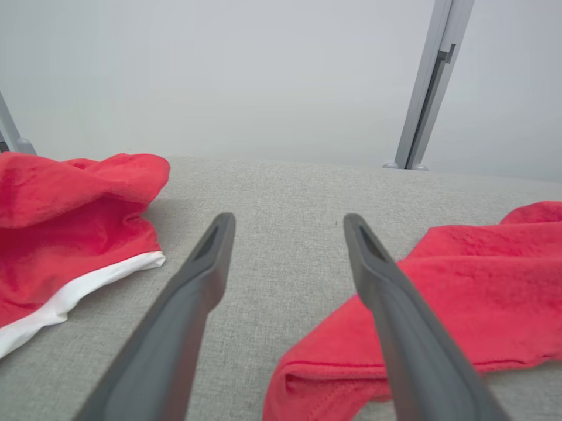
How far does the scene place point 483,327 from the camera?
15.9 centimetres

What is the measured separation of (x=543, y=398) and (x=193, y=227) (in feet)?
0.943

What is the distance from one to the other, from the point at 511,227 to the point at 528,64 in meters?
0.534

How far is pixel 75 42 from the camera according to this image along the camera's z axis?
0.627 metres

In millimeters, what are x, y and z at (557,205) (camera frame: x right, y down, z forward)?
(221, -4, 212)

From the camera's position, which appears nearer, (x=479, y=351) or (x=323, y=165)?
(x=479, y=351)

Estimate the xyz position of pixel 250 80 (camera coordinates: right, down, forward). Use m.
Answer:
(-0.068, -0.284, 0.620)

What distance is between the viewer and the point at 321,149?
0.688 meters

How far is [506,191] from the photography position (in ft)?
1.135

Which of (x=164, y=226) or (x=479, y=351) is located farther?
(x=164, y=226)

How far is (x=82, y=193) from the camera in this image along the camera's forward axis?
19.9 centimetres

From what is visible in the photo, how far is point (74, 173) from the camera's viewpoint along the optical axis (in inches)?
7.84

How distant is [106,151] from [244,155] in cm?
37.8

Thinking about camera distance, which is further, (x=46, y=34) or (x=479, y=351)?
(x=46, y=34)

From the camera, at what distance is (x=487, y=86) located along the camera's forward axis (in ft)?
1.813

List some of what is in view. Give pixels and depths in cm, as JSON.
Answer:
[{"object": "garment", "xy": [510, 280], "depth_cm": 17.1}]

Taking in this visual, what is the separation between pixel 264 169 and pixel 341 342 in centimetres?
29.1

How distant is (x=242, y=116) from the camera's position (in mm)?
670
